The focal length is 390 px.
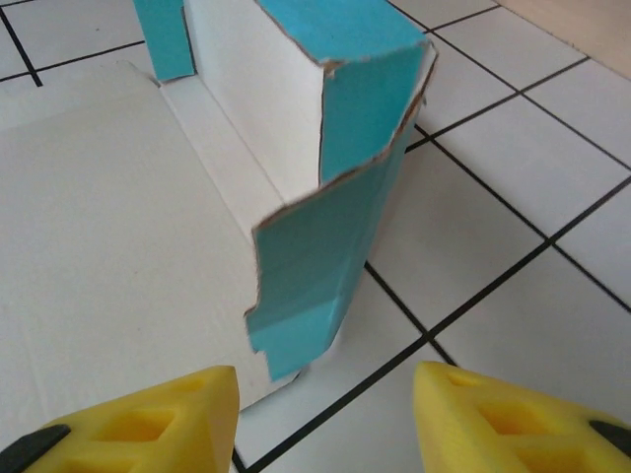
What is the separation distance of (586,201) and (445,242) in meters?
0.10

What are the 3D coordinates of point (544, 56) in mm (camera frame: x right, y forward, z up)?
(197, 331, 158)

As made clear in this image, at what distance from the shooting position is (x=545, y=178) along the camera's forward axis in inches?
9.86

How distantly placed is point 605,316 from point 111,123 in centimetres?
30.8

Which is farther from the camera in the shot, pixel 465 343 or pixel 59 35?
pixel 59 35

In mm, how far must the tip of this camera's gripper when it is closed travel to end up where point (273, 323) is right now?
21

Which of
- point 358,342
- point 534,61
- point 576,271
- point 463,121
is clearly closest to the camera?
point 358,342

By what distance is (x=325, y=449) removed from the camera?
15.7cm

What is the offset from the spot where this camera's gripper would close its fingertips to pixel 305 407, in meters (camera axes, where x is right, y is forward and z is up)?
(-0.006, 0.072, -0.036)

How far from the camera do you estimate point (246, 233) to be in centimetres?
21.1

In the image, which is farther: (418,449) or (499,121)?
(499,121)

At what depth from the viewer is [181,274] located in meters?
0.20

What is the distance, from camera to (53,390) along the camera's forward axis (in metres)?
0.16

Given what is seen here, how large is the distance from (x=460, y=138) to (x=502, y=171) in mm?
37

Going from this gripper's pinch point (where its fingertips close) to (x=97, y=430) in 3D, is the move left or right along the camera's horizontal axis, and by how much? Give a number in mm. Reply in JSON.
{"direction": "left", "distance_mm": 38}

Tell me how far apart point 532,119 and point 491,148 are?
5.2 cm

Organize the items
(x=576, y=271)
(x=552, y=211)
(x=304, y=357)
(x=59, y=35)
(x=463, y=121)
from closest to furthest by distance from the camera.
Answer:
(x=304, y=357)
(x=576, y=271)
(x=552, y=211)
(x=463, y=121)
(x=59, y=35)

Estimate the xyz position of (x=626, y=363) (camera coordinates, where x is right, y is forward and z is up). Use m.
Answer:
(0.150, 0.186, -0.059)

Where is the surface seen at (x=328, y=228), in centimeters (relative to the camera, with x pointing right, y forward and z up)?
(0.3, 7.2, 0.2)

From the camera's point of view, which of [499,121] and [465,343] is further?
[499,121]

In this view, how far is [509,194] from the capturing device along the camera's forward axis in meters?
0.24

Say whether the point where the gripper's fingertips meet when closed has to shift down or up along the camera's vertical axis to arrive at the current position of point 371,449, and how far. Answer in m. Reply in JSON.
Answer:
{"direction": "down", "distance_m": 0.051}

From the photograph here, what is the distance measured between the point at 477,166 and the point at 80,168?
24.5 centimetres

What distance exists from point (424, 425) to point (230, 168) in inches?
7.42

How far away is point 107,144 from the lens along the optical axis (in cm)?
23.9

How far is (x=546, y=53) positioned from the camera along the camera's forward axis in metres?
0.33

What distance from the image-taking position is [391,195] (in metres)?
0.23
